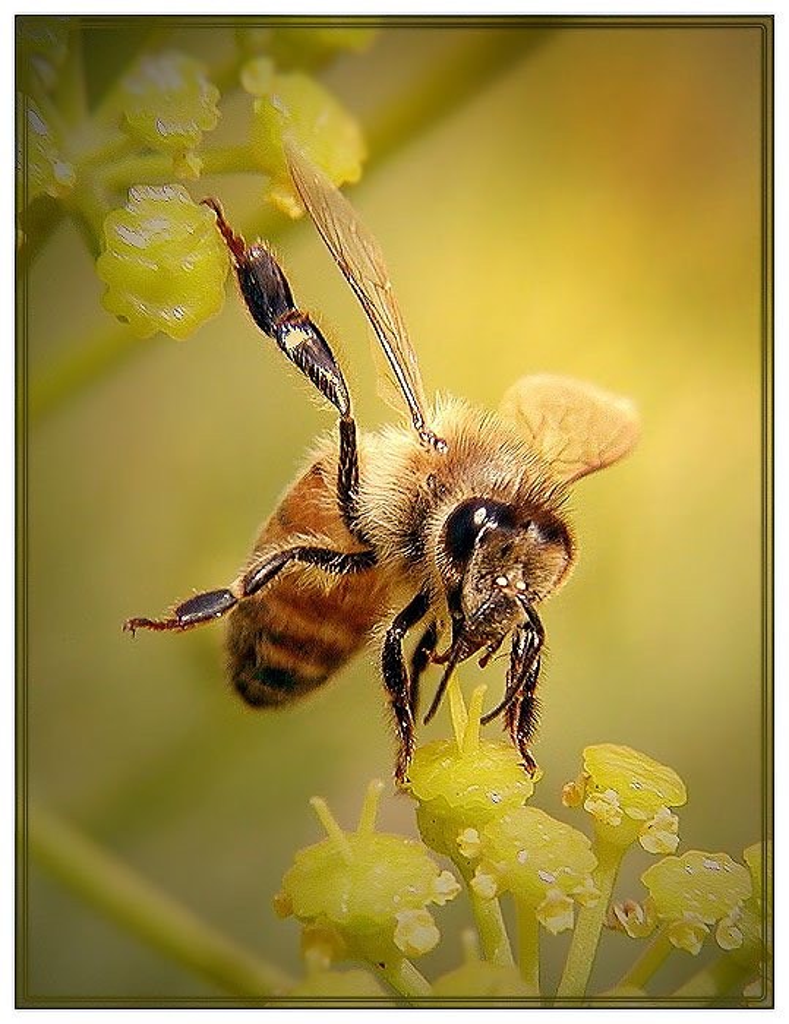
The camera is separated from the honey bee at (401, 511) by 6 cm.
